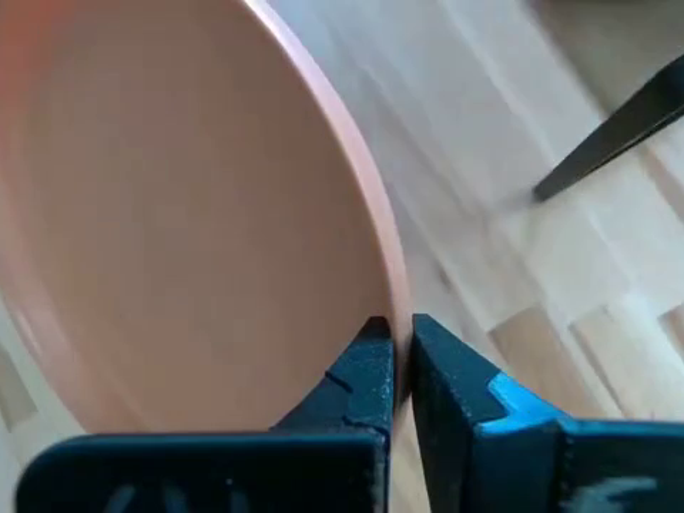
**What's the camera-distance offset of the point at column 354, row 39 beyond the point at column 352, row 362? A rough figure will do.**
Close to 232 millimetres.

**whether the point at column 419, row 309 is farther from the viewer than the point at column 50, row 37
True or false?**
true

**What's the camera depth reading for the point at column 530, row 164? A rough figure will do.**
Close to 288 millimetres.

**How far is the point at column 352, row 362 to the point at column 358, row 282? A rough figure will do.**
Around 35 millimetres.

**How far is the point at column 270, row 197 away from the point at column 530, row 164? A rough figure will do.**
Roughly 219 millimetres.

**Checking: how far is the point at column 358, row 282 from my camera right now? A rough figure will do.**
Approximately 113 millimetres.

